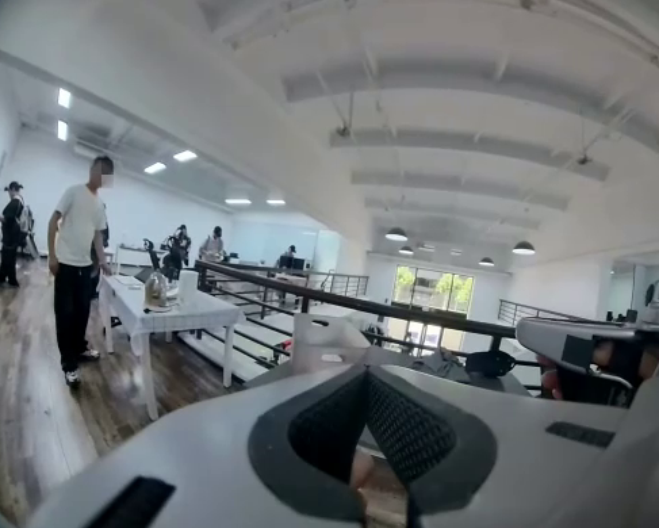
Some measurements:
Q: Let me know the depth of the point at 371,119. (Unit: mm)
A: 3038 millimeters.
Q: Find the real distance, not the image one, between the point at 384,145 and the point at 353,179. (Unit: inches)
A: 75.4 inches.
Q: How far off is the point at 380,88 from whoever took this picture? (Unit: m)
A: 2.039 meters.
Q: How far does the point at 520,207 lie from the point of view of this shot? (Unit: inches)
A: 152.9 inches.
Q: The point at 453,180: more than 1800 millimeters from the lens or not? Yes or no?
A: Yes.
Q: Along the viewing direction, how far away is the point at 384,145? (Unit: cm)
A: 342.4 centimeters.
